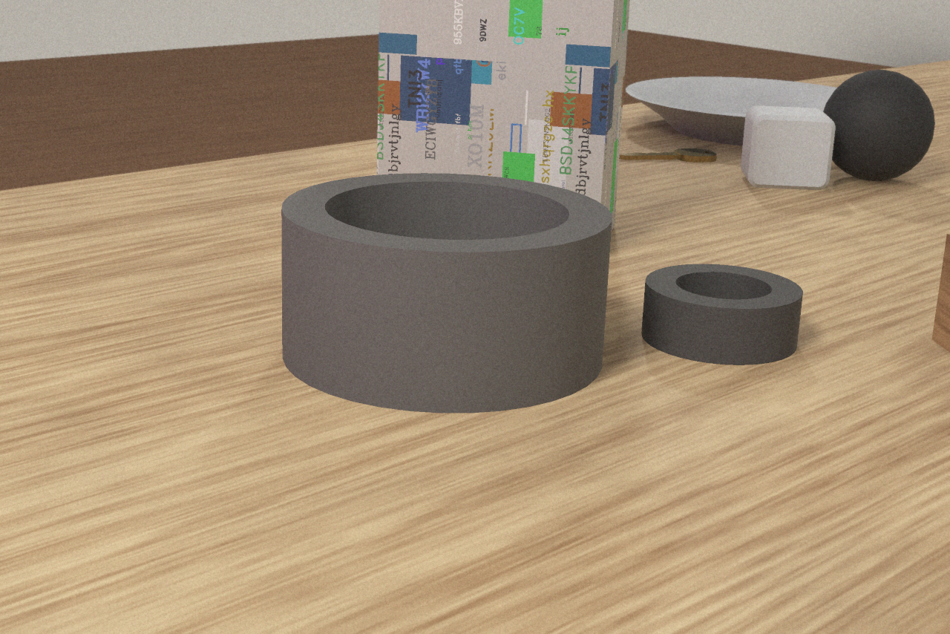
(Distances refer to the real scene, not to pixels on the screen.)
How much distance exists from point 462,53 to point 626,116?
1.172ft

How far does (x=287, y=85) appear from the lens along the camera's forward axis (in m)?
4.791

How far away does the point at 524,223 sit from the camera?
0.472 metres

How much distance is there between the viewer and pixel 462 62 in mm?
556

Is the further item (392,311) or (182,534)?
(392,311)

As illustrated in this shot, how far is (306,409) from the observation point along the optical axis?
0.407 meters

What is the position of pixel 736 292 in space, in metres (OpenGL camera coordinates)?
(0.090, 0.008, -0.491)

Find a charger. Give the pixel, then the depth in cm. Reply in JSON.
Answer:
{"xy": [787, 148], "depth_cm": 70.3}

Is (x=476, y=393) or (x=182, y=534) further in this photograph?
(x=476, y=393)

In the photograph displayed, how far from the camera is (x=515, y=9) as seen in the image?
54.6 cm

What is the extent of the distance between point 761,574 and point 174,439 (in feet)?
0.526

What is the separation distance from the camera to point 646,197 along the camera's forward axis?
68.3 cm

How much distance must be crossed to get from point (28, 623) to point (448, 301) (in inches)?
5.97

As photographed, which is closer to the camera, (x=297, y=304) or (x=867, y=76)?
(x=297, y=304)

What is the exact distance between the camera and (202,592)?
0.999 feet

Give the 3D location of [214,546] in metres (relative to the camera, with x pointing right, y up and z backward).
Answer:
(-0.060, -0.053, -0.325)

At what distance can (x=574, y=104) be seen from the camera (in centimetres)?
55.2
